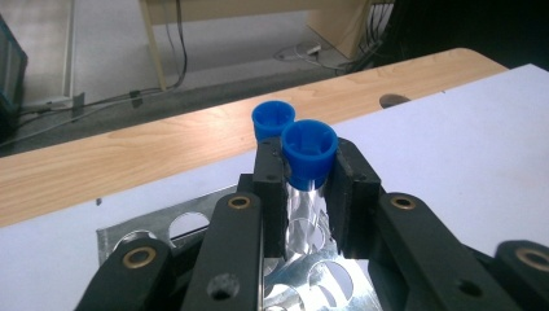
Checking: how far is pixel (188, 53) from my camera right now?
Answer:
Approximately 1740 millimetres.
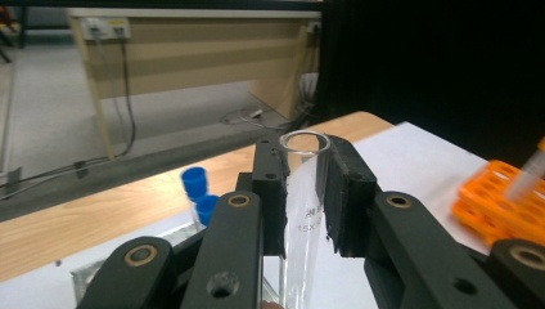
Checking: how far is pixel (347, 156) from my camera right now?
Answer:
Approximately 91 millimetres.
